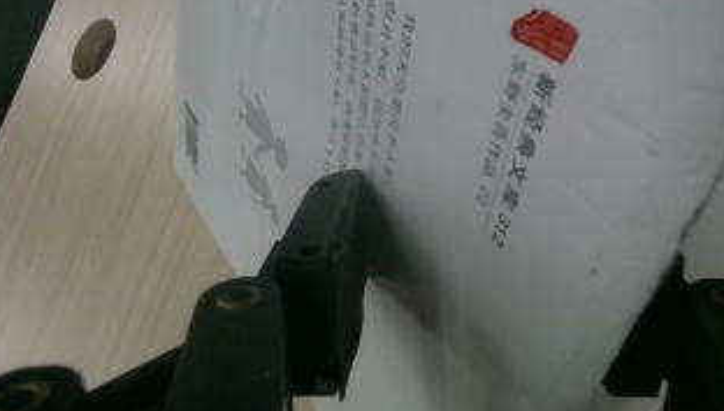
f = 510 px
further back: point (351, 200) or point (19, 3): point (19, 3)
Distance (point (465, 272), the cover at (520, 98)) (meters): 0.031
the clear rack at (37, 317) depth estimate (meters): No clear rack in this image
